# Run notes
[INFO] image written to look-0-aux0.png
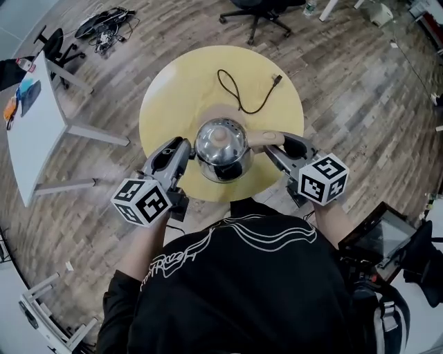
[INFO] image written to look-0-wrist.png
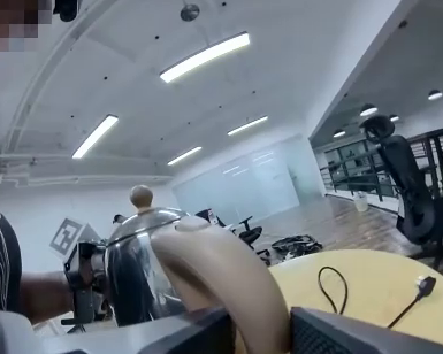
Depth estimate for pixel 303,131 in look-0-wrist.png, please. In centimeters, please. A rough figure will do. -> Depth: 525 centimetres.
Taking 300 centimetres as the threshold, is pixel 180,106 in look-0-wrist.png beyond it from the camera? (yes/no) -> Yes
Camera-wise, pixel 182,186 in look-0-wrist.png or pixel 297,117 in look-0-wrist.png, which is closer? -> That's pixel 297,117 in look-0-wrist.png.
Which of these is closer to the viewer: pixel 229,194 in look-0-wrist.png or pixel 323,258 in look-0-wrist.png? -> Pixel 323,258 in look-0-wrist.png is nearer the lens.
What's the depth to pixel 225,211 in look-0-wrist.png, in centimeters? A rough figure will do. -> Pixel 225,211 in look-0-wrist.png sits about 567 centimetres away.
